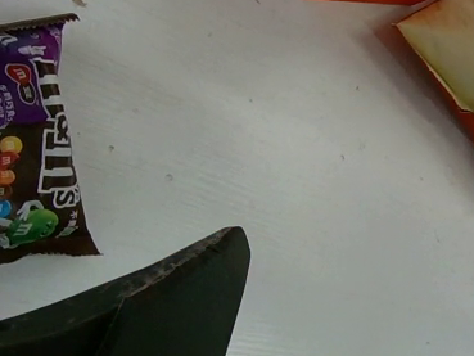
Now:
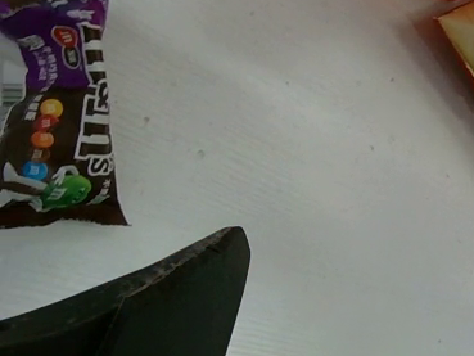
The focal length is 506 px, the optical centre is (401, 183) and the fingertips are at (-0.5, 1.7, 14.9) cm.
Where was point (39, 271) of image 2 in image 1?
[14, 307]
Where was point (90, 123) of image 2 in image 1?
[51, 156]
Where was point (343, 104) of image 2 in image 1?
[310, 117]
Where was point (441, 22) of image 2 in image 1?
[400, 28]
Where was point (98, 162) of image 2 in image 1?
[63, 194]
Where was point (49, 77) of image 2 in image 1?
[7, 115]
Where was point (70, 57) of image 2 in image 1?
[25, 93]
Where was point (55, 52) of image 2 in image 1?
[11, 89]
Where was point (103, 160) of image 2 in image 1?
[68, 191]
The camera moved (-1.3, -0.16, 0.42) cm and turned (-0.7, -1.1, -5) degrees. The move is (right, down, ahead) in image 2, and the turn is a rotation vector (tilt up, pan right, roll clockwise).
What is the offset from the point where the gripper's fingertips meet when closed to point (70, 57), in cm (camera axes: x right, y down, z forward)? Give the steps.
In image 1: (25, 93)
Lens distortion: small
Without the rotation = (25, 93) rotated by (0.7, 1.1, 5) degrees = (48, 56)
Shift in x = 48 - 70 = -22 px
Pixels from centre = 48 - 401 = -353 px
Depth = (focal length * move right - pixels from centre * move ahead) / shift = (506 * (-1.3) - (-353) * 0.42) / (-22) = (-657.8 - (-148.26)) / (-22) = -509.54 / (-22) = 23.2 cm
Right of the camera ≈ -15.4 cm
Down from the camera ≈ -5.9 cm
From the fingertips = (right, down, depth) - fingertips = (-15.4, -5.9, 23.2) - (-0.5, 1.7, 14.9) = (-14.9, -7.6, 8.3) cm
Between the fingers? no
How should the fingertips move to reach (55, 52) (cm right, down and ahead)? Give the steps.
In image 1: (11, 89)
Lens distortion: too large to triangulate
Depth by eye ≈ 23.3 cm
Right of the camera ≈ -16.2 cm
Down from the camera ≈ -6.1 cm
From the fingertips = (right, down, depth) - fingertips = (-16.2, -6.1, 23.3) - (-0.5, 1.7, 14.9) = (-15.7, -7.8, 8.4) cm
Between the fingers? no
